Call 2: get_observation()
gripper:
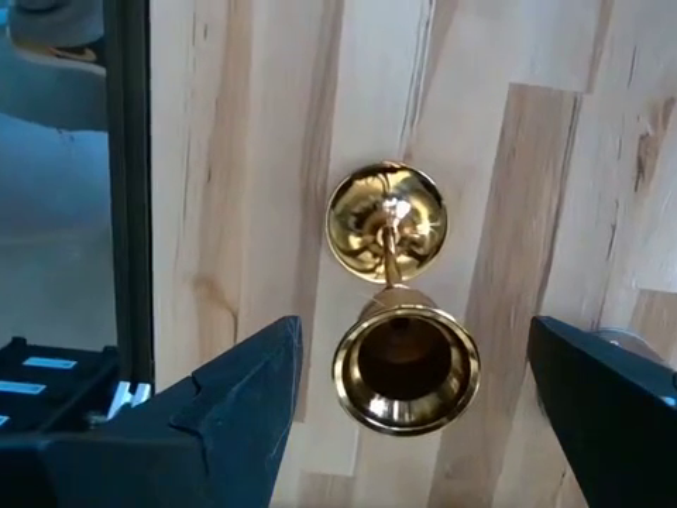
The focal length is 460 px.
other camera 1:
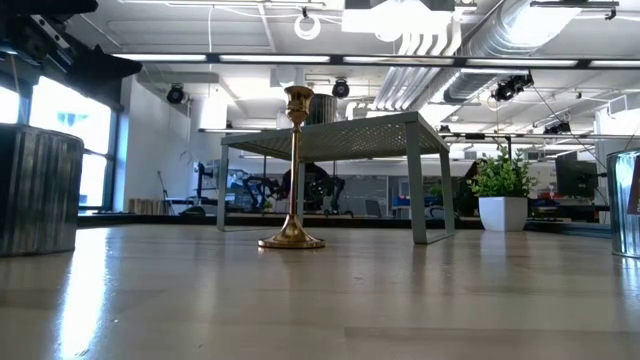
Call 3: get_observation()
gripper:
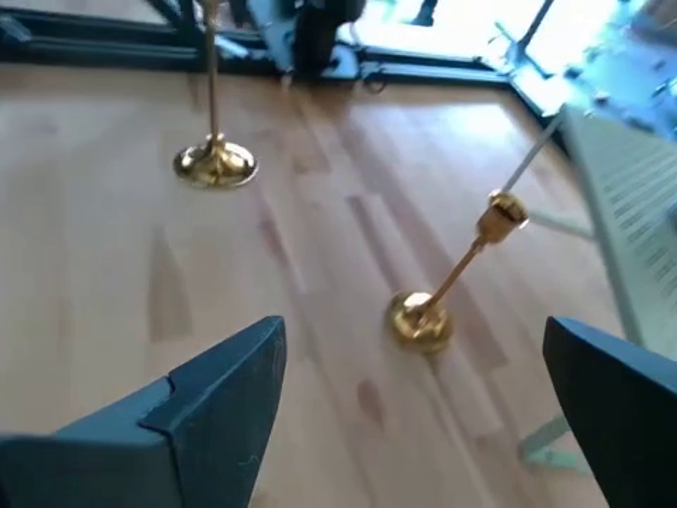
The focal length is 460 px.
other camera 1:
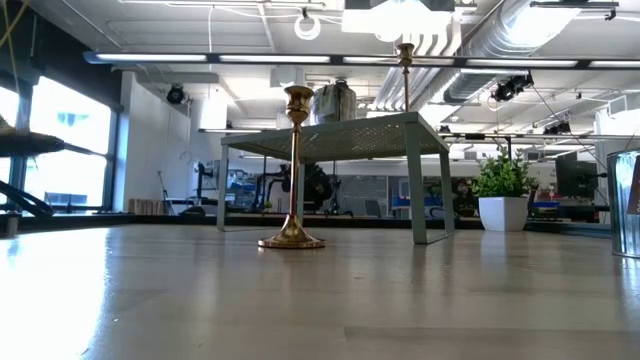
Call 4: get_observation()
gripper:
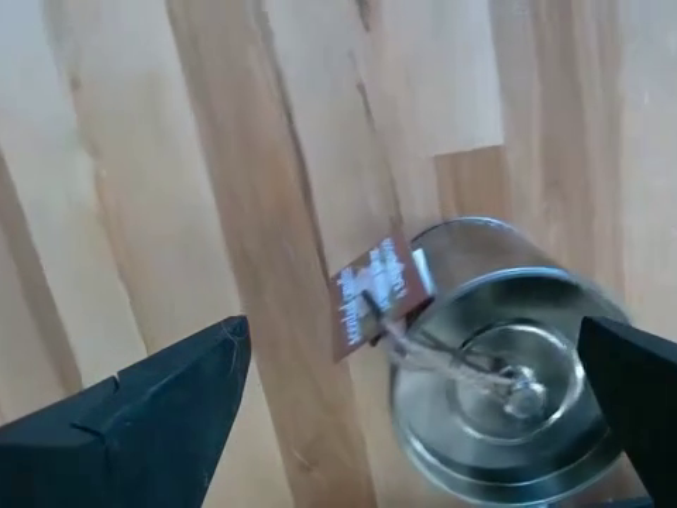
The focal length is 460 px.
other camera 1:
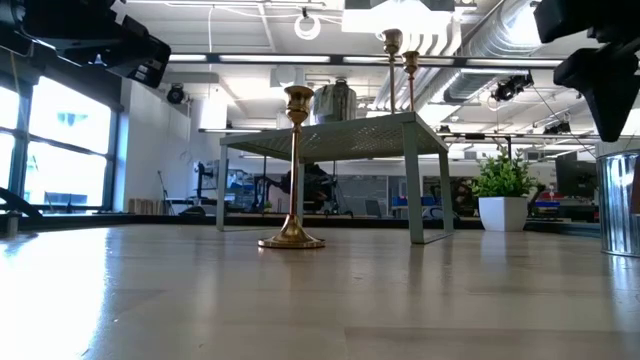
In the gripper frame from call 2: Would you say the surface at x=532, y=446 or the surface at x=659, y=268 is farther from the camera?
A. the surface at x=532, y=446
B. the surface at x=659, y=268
A. the surface at x=532, y=446
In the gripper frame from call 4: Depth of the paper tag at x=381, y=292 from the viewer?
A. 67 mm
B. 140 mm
B. 140 mm
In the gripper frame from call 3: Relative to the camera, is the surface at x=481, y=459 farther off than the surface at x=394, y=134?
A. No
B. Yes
A. No
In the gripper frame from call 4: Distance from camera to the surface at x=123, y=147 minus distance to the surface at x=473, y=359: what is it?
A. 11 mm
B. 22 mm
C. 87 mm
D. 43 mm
C. 87 mm
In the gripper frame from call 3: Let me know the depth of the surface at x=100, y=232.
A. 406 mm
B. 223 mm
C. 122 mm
A. 406 mm
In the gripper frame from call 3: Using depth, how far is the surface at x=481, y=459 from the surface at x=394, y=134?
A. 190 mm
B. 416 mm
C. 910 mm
B. 416 mm
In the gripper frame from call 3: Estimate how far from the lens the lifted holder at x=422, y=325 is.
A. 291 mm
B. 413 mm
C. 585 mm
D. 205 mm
B. 413 mm
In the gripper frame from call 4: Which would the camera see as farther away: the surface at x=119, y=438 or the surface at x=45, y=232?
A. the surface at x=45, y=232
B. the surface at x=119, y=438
A. the surface at x=45, y=232
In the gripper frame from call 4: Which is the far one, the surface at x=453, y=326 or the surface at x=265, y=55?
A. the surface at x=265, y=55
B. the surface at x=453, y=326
A. the surface at x=265, y=55
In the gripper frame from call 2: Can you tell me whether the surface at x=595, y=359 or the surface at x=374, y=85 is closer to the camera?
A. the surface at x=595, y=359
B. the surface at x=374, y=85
A. the surface at x=595, y=359
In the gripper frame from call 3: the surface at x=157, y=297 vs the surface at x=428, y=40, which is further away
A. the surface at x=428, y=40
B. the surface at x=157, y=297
A. the surface at x=428, y=40
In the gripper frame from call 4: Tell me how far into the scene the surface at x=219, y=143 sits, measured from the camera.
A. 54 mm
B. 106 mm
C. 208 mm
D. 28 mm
C. 208 mm
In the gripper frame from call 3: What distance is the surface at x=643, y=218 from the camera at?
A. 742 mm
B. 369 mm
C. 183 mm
B. 369 mm
